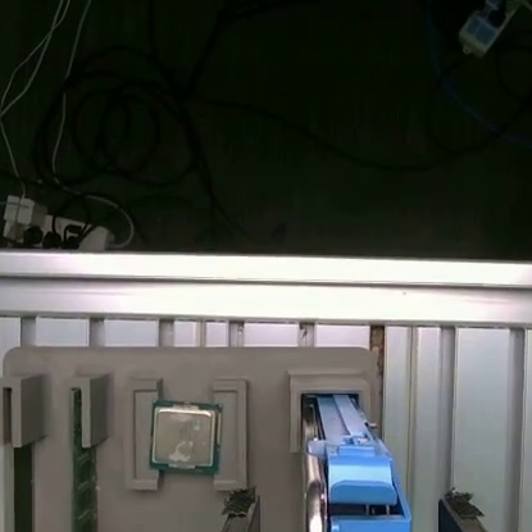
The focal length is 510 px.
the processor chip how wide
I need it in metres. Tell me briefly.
Around 0.035 metres across.
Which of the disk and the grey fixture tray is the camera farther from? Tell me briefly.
The grey fixture tray is farther.
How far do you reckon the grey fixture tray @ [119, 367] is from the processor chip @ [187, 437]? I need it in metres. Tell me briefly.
Around 0.054 metres.
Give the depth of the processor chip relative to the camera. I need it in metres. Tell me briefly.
Depth: 0.267 metres.
